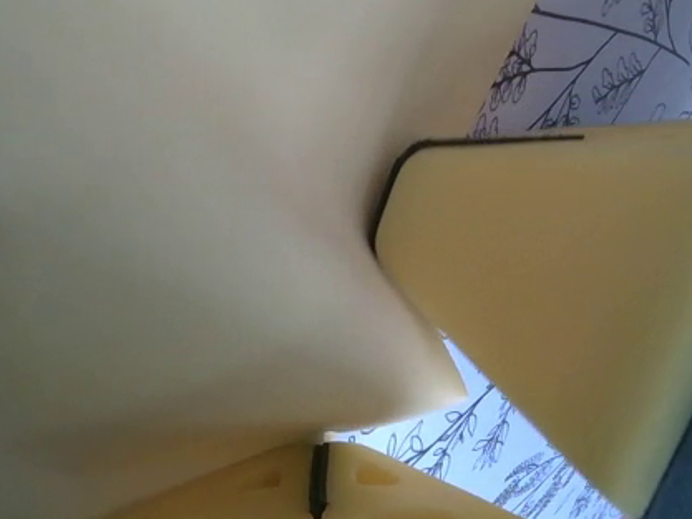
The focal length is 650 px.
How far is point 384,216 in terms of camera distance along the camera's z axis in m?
0.081

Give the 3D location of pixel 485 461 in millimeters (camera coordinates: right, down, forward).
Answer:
(30, 44, 144)

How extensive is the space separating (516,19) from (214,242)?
0.175ft

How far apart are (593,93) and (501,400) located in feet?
0.209

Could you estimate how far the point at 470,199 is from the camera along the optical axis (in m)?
0.070

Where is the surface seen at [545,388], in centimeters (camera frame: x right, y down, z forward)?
(1.9, 1.2, 6.3)

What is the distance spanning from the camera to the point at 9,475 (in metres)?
0.061

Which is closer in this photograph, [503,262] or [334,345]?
[503,262]

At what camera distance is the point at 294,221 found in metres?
0.074

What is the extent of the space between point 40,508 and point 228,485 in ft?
0.070

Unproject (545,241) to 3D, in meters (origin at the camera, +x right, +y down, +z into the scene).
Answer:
(0.019, -0.002, 0.064)

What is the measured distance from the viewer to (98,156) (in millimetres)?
54

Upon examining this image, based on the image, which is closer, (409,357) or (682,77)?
(409,357)

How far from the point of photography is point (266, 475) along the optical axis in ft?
0.265

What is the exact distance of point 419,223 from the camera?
2.96 inches

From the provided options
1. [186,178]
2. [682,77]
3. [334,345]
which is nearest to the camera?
[186,178]

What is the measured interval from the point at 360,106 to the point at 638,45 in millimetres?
71

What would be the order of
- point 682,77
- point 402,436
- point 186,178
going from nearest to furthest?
point 186,178 → point 402,436 → point 682,77

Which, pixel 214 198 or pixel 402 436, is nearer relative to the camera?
pixel 214 198

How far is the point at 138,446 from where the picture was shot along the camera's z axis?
0.071 metres

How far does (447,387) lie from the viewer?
0.116 m

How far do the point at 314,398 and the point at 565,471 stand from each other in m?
0.128
